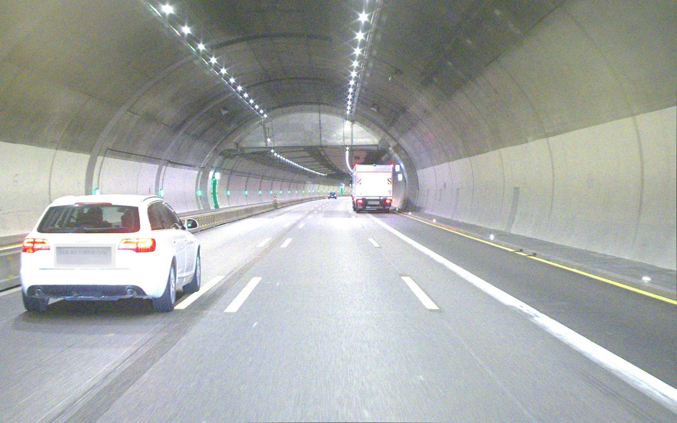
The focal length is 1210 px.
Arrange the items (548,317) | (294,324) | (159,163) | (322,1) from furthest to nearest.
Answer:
(159,163)
(322,1)
(548,317)
(294,324)

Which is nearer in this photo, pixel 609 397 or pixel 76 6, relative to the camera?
pixel 609 397

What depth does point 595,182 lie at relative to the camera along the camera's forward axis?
3063 centimetres

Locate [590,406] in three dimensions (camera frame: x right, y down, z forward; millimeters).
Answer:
(1817, 1414, 8634)

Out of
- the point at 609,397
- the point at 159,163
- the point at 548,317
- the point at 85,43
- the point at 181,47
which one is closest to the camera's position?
the point at 609,397

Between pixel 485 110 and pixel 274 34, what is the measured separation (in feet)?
36.6

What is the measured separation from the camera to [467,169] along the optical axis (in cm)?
6136

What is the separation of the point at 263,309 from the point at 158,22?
26.9m

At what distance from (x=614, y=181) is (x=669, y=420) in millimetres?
21043

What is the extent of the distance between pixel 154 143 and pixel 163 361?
172 ft

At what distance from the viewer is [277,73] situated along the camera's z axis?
221ft

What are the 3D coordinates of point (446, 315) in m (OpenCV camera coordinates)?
(1.34, 1.31, 14.69)

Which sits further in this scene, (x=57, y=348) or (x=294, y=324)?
(x=294, y=324)

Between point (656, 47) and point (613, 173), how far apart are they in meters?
6.97

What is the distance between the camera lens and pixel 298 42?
54769 mm

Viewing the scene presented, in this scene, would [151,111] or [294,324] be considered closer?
[294,324]

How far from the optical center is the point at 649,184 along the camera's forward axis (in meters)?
25.3

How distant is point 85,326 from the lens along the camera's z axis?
13404mm

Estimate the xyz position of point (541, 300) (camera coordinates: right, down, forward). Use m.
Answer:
(2.89, 1.31, 16.96)

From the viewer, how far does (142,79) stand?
1906 inches

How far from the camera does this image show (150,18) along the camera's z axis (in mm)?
39387

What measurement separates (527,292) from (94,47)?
23680 millimetres

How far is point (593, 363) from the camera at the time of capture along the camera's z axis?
35.2 feet
